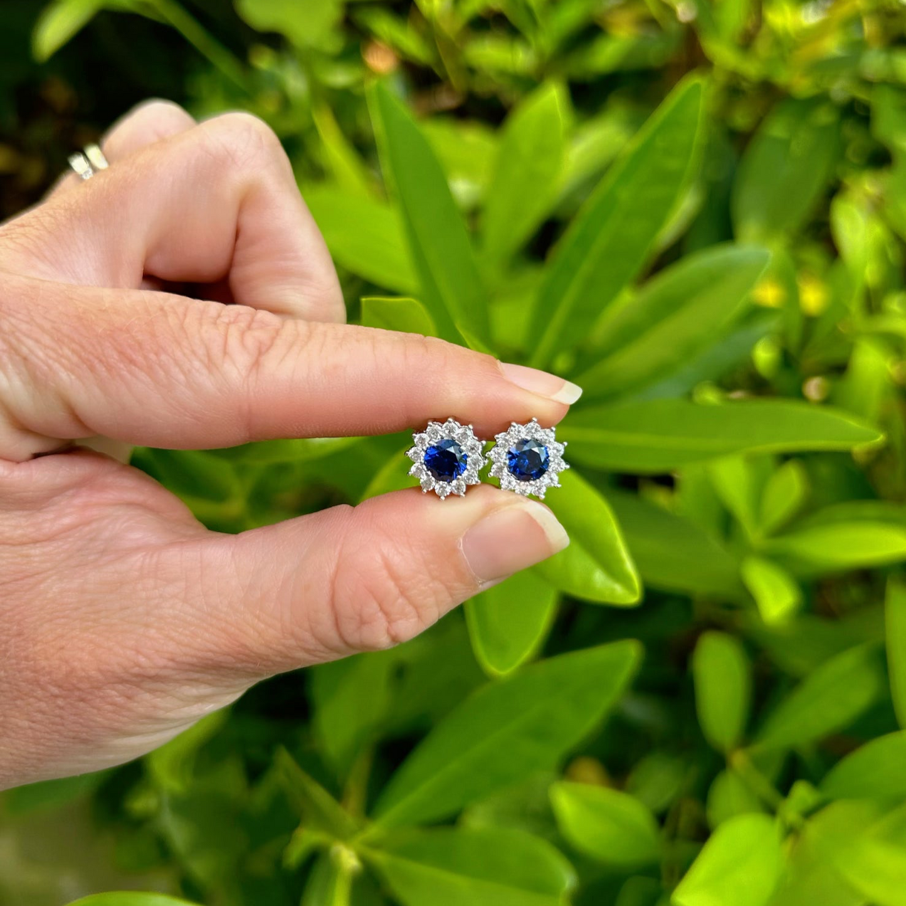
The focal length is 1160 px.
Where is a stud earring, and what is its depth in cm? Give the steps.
Position in the image: (447, 458)
Endpoints: (446, 421), (447, 496)
Size in pixels = √((447 − 446)² + (496 − 421)²) = 75 px
Real size ≈ 1.1 cm
Depth = focal length × real size / size in pixels = 1160 × 1.1 / 75 = 17.0 cm
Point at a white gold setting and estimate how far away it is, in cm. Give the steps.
Position in the image: (515, 439)
Endpoints: (491, 448), (568, 468)
Size in pixels = √((568 − 491)² + (468 − 448)²) = 80 px
Real size ≈ 1.2 cm
Depth = focal length × real size / size in pixels = 1160 × 1.2 / 80 = 17.4 cm
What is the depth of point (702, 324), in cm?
20.1
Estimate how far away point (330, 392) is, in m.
0.171
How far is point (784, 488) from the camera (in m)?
0.224
